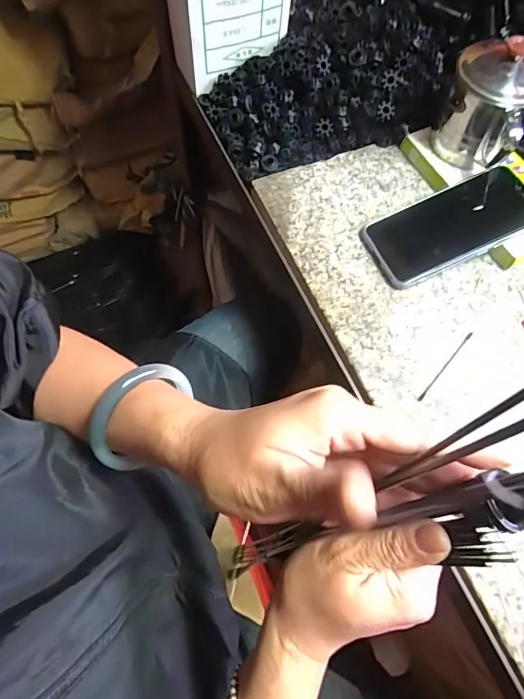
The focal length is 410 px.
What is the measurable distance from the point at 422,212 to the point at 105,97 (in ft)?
2.725

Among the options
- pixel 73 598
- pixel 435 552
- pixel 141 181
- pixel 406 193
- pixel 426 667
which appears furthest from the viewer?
pixel 141 181

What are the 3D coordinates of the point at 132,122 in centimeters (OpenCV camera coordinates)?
(-31.3, -55.3, 100.4)

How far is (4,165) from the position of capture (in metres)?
1.056

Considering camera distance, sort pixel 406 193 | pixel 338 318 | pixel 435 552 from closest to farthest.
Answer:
1. pixel 435 552
2. pixel 338 318
3. pixel 406 193

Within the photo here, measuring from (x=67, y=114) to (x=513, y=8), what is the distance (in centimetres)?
81.6

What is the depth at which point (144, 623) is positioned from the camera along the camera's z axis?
0.297 m

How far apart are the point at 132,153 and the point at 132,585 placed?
3.607ft

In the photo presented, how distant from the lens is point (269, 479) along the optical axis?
16.8 cm

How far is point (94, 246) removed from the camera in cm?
127.4

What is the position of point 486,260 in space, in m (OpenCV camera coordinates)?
(0.219, -0.087, 0.398)

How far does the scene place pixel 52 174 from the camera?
1.116 meters

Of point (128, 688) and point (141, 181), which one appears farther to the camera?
point (141, 181)

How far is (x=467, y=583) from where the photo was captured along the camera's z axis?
0.974 ft

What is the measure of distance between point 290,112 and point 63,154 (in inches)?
34.74

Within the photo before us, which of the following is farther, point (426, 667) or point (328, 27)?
point (426, 667)

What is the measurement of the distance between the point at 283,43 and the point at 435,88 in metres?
0.173

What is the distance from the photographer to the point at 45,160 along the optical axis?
3.509 feet

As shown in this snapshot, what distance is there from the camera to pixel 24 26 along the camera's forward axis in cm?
75.6

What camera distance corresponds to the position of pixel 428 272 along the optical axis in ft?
1.227

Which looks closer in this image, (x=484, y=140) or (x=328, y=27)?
(x=484, y=140)

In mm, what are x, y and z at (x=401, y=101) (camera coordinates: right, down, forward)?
(151, -267, 439)

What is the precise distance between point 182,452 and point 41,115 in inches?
40.68
